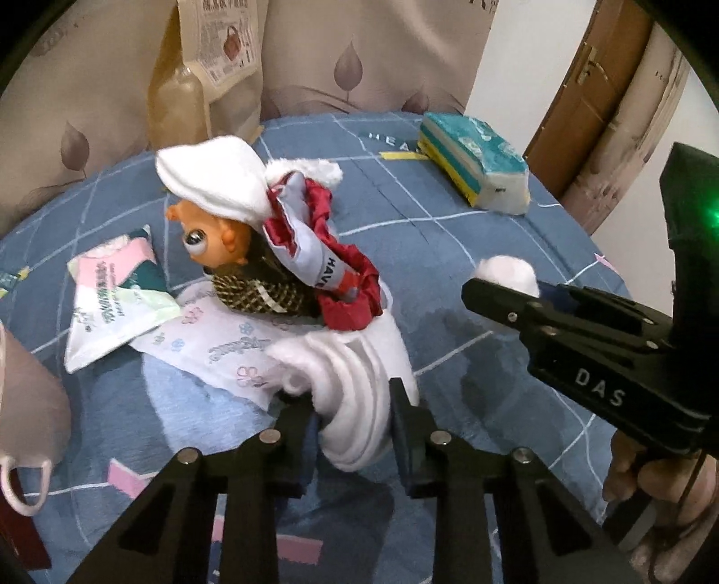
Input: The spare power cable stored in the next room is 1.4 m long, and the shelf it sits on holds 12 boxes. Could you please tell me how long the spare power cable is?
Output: 1.4 m
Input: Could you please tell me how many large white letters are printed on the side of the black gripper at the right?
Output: Three letters
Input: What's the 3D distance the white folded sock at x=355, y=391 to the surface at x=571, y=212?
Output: 157.4cm
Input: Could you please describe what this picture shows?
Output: Black gripper jaws reach around a soft white item on a blue patterned tablecloth, with an orange big-eyed toy, a red and grey bundle, some packets and a brown paper bag nearby, and another black gripper at the right.
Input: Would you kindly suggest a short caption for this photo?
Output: Black grippers over a cluttered blue tabletop
